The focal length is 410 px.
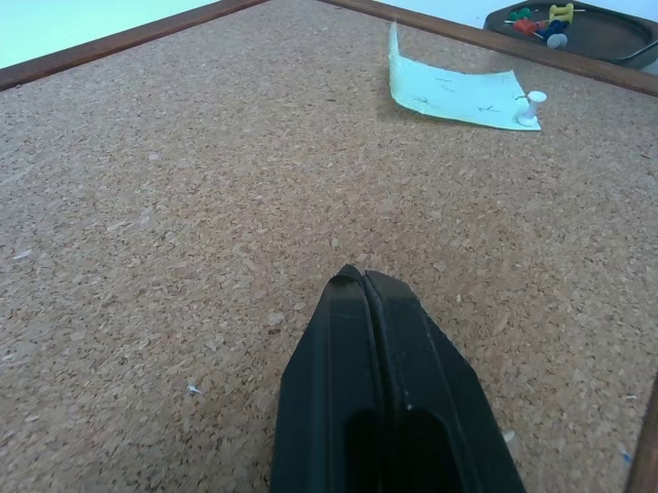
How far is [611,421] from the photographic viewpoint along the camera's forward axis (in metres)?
0.088

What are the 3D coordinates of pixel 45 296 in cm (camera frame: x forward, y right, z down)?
(10.6, -7.5, 1.2)

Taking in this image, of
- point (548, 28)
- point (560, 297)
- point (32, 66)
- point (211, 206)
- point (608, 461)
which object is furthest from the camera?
point (548, 28)

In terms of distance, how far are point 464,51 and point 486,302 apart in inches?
6.58

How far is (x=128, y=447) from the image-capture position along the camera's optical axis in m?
0.082

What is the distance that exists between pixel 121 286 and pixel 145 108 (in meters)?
0.097

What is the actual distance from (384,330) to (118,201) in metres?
0.102

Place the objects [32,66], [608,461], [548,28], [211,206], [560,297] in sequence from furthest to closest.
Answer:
[548,28] > [32,66] > [211,206] > [560,297] > [608,461]

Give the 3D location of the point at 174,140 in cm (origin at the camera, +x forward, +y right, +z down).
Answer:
(15.5, -6.0, -4.3)

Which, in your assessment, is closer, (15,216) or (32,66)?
(15,216)

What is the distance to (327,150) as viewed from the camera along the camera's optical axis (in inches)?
5.98

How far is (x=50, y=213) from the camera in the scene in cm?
12.7

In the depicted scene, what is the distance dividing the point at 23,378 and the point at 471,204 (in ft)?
0.432

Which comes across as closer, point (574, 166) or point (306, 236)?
point (306, 236)

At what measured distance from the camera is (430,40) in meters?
0.225

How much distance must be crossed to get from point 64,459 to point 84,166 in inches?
4.01

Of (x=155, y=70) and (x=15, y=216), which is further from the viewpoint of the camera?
(x=155, y=70)

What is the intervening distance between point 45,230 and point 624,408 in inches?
6.36

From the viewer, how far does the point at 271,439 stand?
0.084 meters

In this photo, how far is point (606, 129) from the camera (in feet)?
0.544

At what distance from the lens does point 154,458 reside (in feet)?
0.265

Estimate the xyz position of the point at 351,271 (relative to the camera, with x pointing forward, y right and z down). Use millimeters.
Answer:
(106, 6, 5)

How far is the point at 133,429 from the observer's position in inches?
3.31
